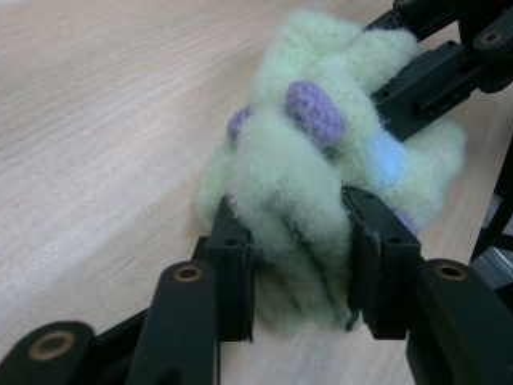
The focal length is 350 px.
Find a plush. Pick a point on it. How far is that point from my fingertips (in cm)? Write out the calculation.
Where the fingertips would meet: pixel (299, 215), depth ≈ 11.4 cm
Plush: pixel (279, 132), depth ≈ 8.4 cm
Forward = object depth − fingertip depth = 8.4 − 11.4 = -3.0 cm
Right of the fingertips ≈ -0.7 cm
Down from the fingertips ≈ -2.2 cm
Total distance = √(forward² + right² + down²) = √((-3.0)² + (-0.7)² + (-2.2)²) = 3.8 cm
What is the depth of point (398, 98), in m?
0.116
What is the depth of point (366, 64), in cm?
11.7
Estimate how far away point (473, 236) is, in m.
0.170
